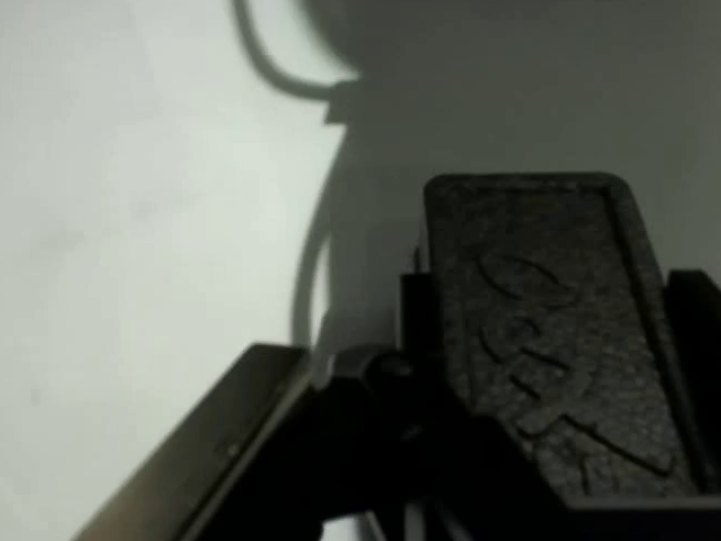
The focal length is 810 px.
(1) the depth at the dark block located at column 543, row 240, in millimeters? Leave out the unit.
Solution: 168
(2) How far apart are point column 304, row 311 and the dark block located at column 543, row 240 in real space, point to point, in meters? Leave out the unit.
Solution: 0.091
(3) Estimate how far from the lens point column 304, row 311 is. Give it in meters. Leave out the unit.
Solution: 0.238
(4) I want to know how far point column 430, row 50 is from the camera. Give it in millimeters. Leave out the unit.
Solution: 339
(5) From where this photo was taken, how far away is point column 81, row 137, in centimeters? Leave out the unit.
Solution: 33.8
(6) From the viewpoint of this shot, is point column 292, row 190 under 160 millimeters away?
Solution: Nope
